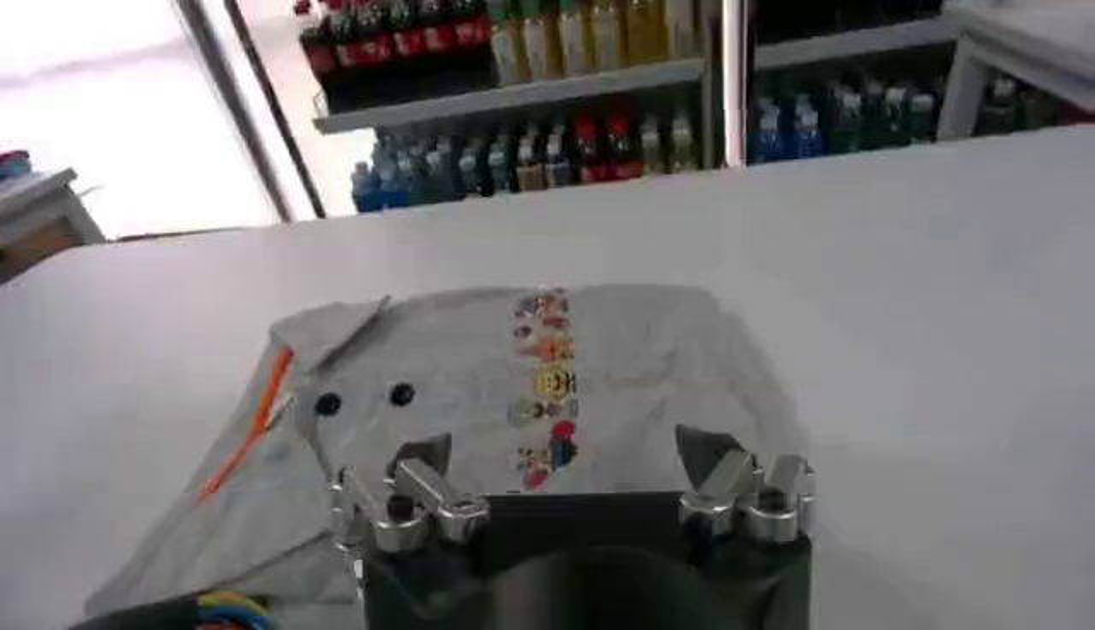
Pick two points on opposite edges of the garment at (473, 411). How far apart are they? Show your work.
Physical span ≈ 35.7 cm
Edge pixels: (141, 544), (724, 312)
Apparent span = √((724 - 141)² + (544 - 312)²) = 627 px
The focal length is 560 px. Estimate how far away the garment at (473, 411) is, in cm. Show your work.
Depth = focal length · physical span / apparent span = 560 · 35.7 / 627 = 31.9 cm
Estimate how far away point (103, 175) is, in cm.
221.6
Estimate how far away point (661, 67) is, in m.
1.093
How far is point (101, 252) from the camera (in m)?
0.632
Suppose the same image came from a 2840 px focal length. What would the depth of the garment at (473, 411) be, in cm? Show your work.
Depth = focal length · physical span / apparent span = 2840 · 35.7 / 627 = 161.7 cm
